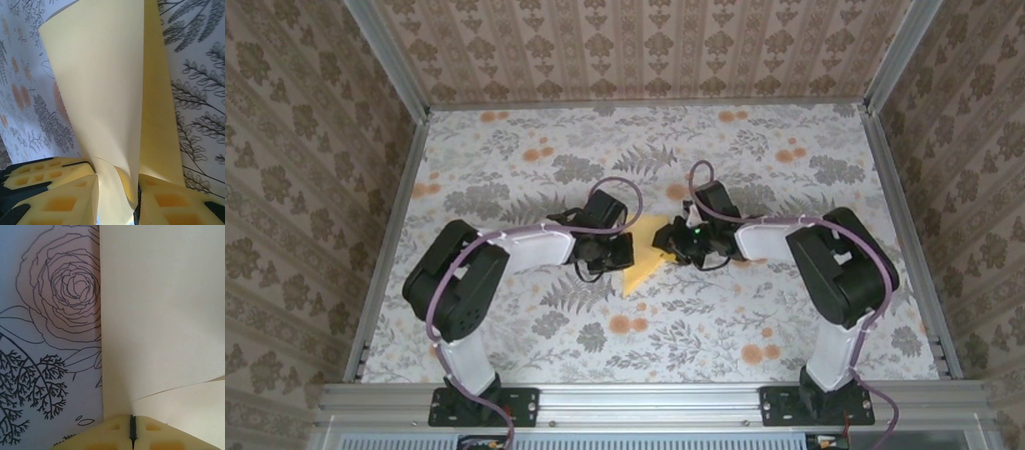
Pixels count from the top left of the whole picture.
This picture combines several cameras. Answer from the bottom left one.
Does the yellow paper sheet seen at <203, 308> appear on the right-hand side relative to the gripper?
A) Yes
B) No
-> A)
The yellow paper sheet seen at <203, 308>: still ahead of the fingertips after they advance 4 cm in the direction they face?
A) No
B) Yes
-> A)
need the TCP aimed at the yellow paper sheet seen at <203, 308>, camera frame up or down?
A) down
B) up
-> B)
